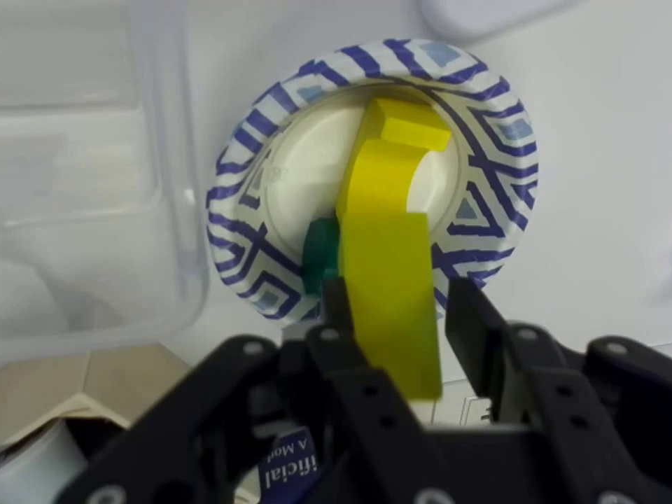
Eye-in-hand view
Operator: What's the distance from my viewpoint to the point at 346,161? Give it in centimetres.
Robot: It's 23.4 centimetres away.
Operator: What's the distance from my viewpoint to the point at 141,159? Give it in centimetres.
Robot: It's 21.9 centimetres away.
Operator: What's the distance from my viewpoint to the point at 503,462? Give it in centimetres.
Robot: It's 9.0 centimetres away.
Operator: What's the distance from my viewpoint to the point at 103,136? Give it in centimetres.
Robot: It's 20.9 centimetres away.
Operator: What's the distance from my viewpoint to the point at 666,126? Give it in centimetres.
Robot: It's 28.7 centimetres away.
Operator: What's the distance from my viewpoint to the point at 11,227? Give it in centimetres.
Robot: It's 22.1 centimetres away.
